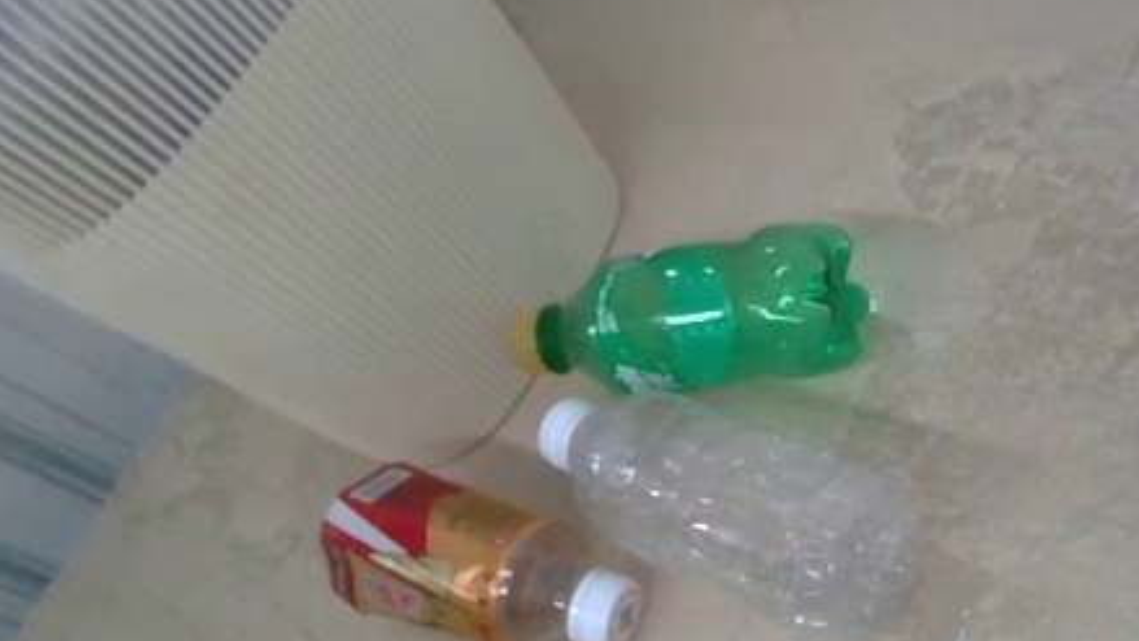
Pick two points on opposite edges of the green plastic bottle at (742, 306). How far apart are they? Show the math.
Physical size ≈ 15.7 cm
Edge pixels: (518, 333), (866, 292)
Size in pixels = √((866 - 518)² + (333 - 292)²) = 350 px
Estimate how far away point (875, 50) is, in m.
0.513
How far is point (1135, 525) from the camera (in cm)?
33.3
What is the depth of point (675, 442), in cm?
37.5
